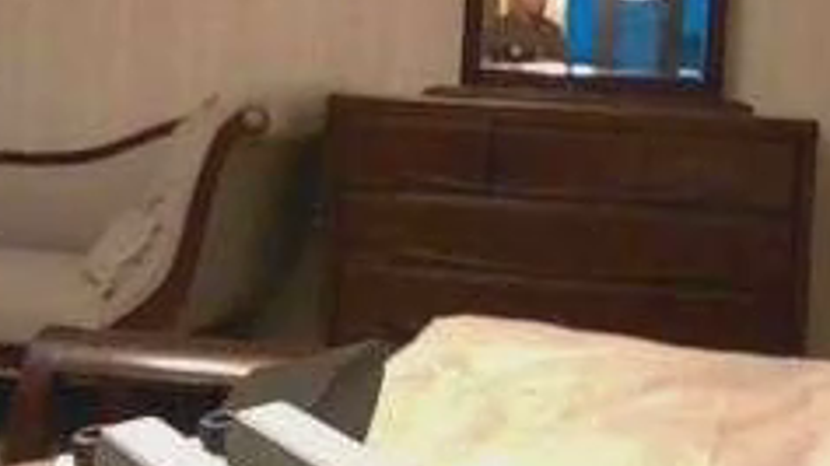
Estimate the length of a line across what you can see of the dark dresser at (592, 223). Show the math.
Actual size ≈ 109.5 cm
Opposite edges: (332, 215), (811, 231)
Apparent size = sqrt((811 - 332)^2 + (231 - 215)^2) = 479 px
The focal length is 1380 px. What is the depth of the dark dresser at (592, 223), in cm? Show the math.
Depth = focal length * actual size / apparent size = 1380 * 109.5 / 479 = 315.5 cm
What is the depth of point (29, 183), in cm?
360.0
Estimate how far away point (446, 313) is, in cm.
314.7
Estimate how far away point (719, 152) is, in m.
3.112
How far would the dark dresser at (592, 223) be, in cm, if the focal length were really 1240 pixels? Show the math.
Depth = focal length * actual size / apparent size = 1240 * 109.5 / 479 = 283.5 cm
